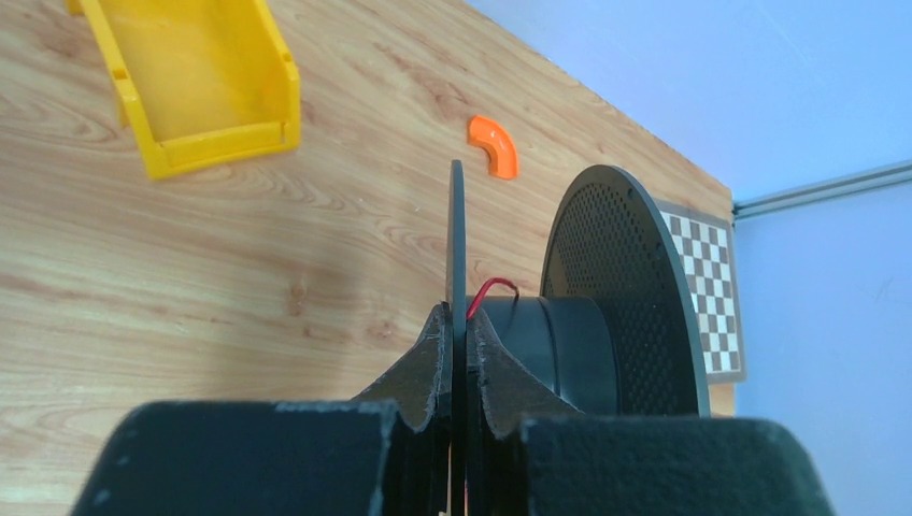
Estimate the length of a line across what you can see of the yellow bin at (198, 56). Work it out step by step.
Physical size ~ 12.1 cm
Opposite edges: (115, 89), (288, 49)
Size in pixels = sqrt((288 - 115)**2 + (89 - 49)**2) = 178 px
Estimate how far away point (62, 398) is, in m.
0.315
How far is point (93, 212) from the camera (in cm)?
34.0
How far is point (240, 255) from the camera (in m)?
0.394
